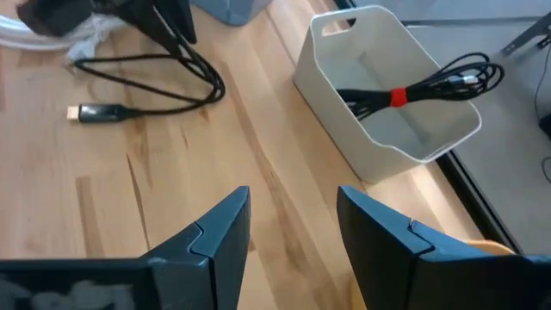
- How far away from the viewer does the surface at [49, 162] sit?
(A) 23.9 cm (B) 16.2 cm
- A
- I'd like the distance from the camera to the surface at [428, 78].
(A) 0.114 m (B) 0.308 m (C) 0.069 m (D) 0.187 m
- B
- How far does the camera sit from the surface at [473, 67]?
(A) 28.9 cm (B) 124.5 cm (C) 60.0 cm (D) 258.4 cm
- A
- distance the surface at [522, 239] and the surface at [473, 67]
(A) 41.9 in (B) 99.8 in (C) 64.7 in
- C
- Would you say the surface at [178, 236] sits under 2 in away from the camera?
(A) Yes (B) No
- B
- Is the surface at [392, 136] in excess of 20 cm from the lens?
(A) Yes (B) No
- A
